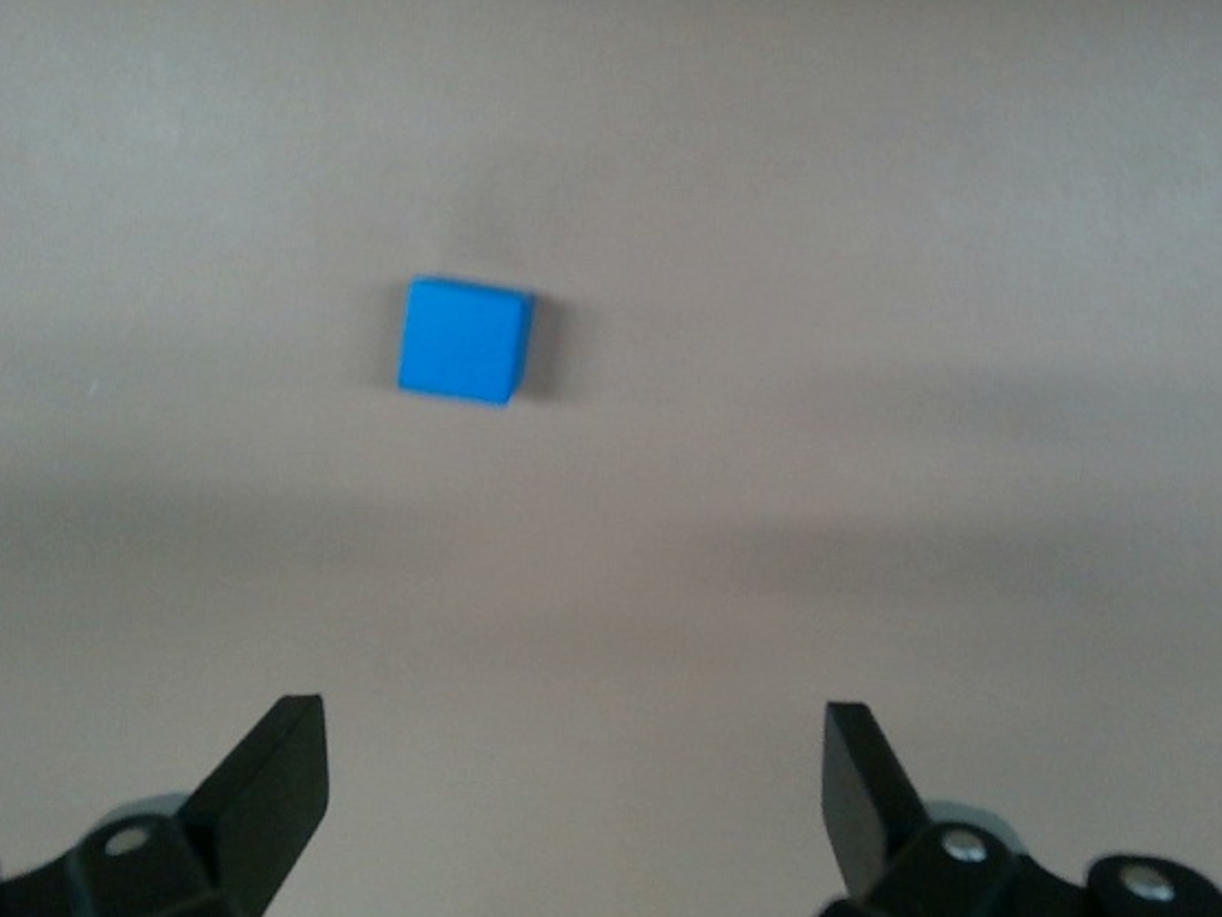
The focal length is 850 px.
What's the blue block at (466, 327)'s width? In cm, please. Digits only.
5.1

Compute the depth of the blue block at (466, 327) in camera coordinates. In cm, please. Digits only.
36.2

